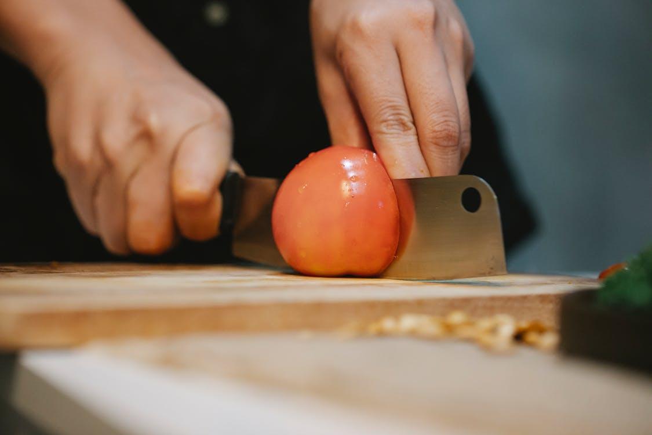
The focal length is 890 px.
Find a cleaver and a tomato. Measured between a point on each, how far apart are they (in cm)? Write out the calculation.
Cleaver: at (425, 227), depth ≈ 50.4 cm
Tomato: at (337, 214), depth ≈ 49.4 cm
Offset in the image plane ≈ 5.0 cm
Depth offset = 50.4 - 49.4 = 1.0 cm
Straight-line distance = √(offset in the image plane² + depth offset²) = √(5.0² + 1.0²) = 5.1 cm
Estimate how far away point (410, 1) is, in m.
0.552
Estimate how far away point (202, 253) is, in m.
0.700
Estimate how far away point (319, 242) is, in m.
0.498
